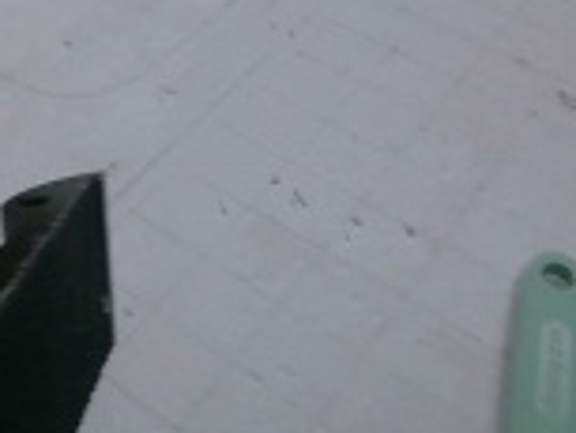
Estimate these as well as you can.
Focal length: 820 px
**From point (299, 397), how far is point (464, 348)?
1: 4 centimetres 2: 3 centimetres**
1

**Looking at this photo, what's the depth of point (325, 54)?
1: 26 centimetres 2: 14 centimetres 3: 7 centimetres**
1

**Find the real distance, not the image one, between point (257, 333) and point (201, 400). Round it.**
2 centimetres

